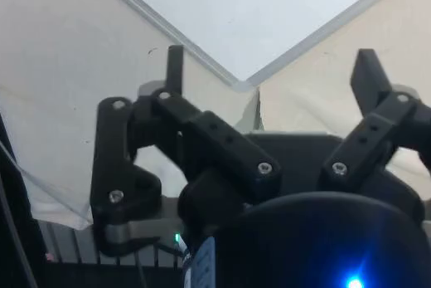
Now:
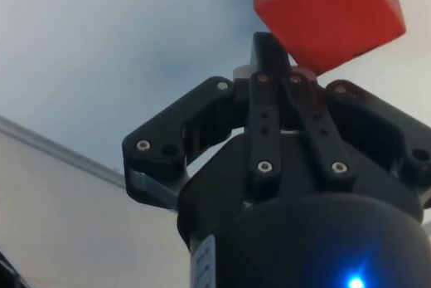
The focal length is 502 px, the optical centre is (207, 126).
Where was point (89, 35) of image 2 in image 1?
out of view
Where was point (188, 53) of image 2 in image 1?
out of view
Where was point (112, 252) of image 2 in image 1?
[77, 63]
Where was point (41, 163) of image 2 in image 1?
out of view
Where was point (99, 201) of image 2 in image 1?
[77, 1]
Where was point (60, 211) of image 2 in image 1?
[44, 11]
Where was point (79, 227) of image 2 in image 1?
[56, 31]
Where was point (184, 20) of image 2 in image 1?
out of view
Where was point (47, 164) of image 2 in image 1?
out of view
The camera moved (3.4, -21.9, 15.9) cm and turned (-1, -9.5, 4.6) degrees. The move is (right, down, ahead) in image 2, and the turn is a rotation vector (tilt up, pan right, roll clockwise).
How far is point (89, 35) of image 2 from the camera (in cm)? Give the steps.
In image 1: out of view, so can't triangulate
Estimated depth ≈ 32.1 cm
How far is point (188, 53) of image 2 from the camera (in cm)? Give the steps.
In image 1: out of view, so can't triangulate
Estimated depth ≈ 32.4 cm
